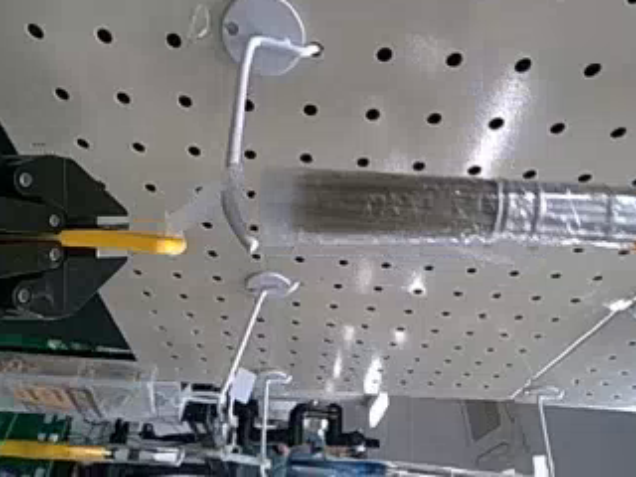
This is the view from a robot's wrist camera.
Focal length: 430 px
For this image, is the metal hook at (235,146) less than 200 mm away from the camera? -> Yes.
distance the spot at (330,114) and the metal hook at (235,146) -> 81 mm.
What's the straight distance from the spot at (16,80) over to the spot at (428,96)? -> 187 mm.
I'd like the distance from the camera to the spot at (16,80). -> 190 mm.
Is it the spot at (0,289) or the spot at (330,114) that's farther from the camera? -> The spot at (330,114).
